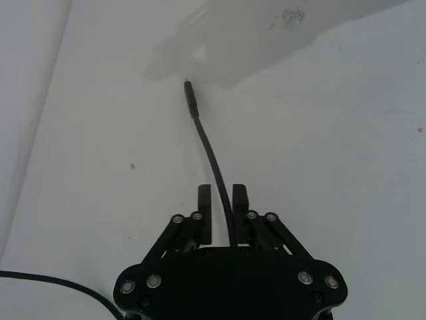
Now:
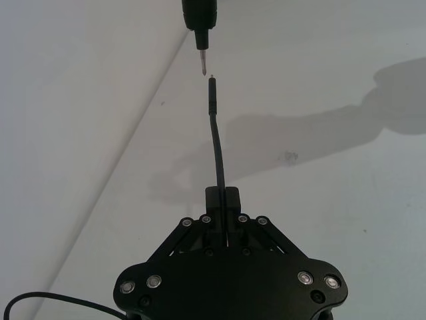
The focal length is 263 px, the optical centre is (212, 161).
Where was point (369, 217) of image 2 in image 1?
[420, 98]
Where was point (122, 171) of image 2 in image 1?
[61, 77]
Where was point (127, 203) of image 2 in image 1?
[71, 119]
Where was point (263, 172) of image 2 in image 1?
[249, 48]
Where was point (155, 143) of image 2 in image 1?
[96, 29]
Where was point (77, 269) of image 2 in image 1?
[29, 208]
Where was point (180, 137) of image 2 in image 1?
[128, 13]
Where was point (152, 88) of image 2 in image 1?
out of view
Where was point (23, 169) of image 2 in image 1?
out of view
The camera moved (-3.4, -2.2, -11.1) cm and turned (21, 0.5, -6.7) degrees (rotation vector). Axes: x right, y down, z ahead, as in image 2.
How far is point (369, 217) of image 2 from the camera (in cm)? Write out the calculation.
In image 1: (420, 98)
Lens distortion: small
Without the rotation = (420, 98) rotated by (-21, -0.5, 6.7) degrees = (416, 220)
Disparity in x = 416 − 369 = 47 px
Pixels from centre = 416 − 212 = 204 px
Depth = (focal length × move right − pixels from centre × move ahead) / disparity = (263 × (-3.4) − 204 × (-11.1)) / 47 = (-894.2 − (-2264.4)) / 47 = 1370.2 / 47 = 29.2 cm
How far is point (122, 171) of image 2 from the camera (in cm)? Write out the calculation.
In image 1: (61, 77)
Lens distortion: small
Without the rotation = (61, 77) rotated by (-21, -0.5, 6.7) degrees = (71, 160)
Disparity in x = 71 − 122 = -51 px
Pixels from centre = 71 − 212 = -141 px
Depth = (focal length × move right − pixels from centre × move ahead) / disparity = (263 × (-3.4) − (-141) × (-11.1)) / (-51) = (-894.2 − 1565.1) / (-51) = -2459.3 / (-51) = 48.2 cm
